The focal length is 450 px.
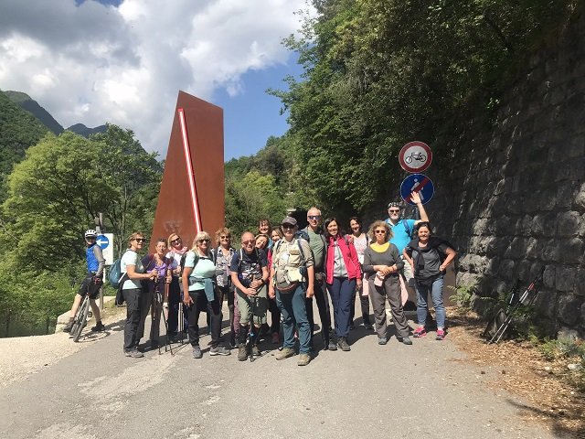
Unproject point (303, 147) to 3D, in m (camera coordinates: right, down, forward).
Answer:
(0.55, -3.44, 21.36)

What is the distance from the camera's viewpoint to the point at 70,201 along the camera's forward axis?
30328 millimetres

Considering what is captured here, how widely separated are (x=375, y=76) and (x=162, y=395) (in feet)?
41.7

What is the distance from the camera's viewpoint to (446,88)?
966 cm

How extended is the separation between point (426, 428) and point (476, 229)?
5294 millimetres

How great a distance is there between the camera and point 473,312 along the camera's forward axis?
745 cm

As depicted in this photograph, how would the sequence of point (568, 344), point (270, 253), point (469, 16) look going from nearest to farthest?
point (568, 344)
point (270, 253)
point (469, 16)

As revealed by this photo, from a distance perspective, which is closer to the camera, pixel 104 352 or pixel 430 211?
pixel 104 352

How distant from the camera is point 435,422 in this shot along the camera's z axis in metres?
3.59

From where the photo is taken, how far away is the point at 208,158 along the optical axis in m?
10.4

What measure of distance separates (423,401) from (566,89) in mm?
4159

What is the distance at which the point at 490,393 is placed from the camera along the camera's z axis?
162 inches

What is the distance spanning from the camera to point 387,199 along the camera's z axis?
54.7ft

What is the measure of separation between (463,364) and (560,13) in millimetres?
4449

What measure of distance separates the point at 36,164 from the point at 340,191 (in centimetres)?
2133

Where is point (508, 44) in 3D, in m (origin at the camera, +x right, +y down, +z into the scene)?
(3.41, -2.76, 7.04)

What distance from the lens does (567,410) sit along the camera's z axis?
3.65m

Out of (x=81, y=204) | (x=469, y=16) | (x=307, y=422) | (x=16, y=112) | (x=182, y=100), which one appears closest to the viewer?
(x=307, y=422)

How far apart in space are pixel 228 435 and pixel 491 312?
15.0ft

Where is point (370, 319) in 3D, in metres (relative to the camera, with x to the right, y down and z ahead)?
(1.33, 1.70, 7.58)

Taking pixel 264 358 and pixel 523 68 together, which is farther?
pixel 523 68

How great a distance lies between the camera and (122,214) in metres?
33.0

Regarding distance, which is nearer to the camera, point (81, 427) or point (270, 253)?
point (81, 427)
